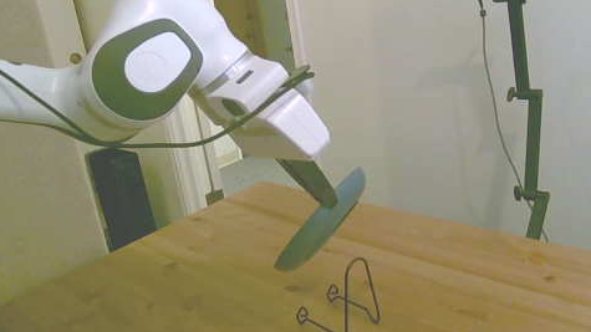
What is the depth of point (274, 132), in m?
0.540
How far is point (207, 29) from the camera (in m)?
0.526
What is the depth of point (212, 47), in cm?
53.0
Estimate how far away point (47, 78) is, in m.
0.520
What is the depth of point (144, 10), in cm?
49.2
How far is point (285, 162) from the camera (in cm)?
61.3
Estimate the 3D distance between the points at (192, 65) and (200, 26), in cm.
5.4
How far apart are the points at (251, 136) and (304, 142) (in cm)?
11.4
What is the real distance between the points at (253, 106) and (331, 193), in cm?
18.5
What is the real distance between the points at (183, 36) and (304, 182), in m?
0.234
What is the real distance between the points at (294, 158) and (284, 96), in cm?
10.2
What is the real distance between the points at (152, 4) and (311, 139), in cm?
21.3
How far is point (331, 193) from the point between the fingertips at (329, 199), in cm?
1.2
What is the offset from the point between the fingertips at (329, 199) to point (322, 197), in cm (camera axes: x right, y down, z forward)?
-0.8, -0.5, -1.6
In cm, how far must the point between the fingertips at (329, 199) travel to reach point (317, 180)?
3.8
